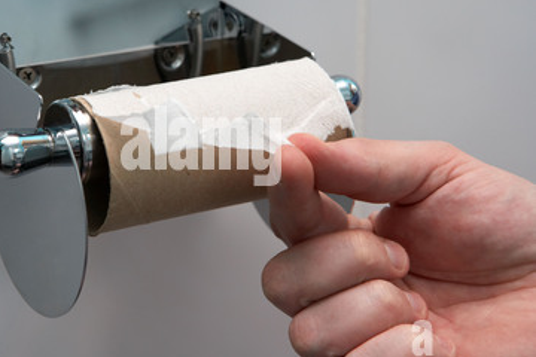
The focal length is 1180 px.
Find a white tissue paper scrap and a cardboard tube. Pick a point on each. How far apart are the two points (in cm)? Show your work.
White tissue paper scrap: pixel (231, 109), depth ~ 43.2 cm
Cardboard tube: pixel (200, 143), depth ~ 42.3 cm
Offset across the image ~ 1.7 cm
Depth offset = 43.2 - 42.3 = 0.9 cm
Straight-line distance = sqrt(offset across the image**2 + depth offset**2) = sqrt(1.7**2 + 0.9**2) = 1.9 cm
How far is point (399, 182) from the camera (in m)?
0.470
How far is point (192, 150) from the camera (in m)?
0.423
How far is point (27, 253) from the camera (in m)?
0.457
